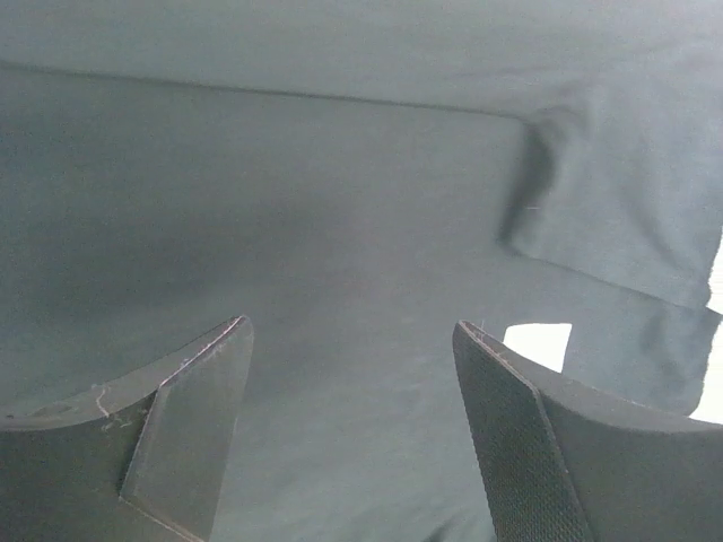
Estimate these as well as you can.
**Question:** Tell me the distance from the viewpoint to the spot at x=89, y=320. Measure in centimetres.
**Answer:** 17.9 centimetres.

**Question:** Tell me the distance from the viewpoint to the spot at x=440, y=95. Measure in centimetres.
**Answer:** 20.9 centimetres.

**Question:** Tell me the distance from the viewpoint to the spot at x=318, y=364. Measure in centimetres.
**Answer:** 22.7 centimetres.

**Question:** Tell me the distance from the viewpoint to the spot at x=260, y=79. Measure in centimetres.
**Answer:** 17.7 centimetres.

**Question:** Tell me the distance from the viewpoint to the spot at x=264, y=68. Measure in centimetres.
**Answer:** 17.7 centimetres.

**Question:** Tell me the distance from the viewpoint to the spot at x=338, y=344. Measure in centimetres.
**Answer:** 22.9 centimetres.

